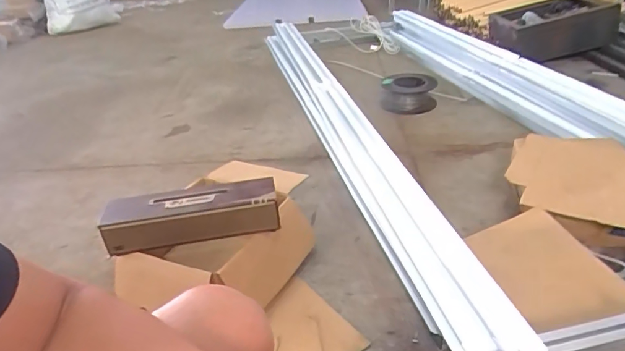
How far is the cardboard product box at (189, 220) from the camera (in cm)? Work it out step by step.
Opposite edges: (99, 230), (276, 201)
Actual size ≈ 40.6 cm
Size in pixels = √((276 - 99)² + (230 - 201)²) = 179 px
Focal length ≈ 440 px
Depth = focal length × actual size / size in pixels = 440 × 40.6 / 179 = 99.8 cm
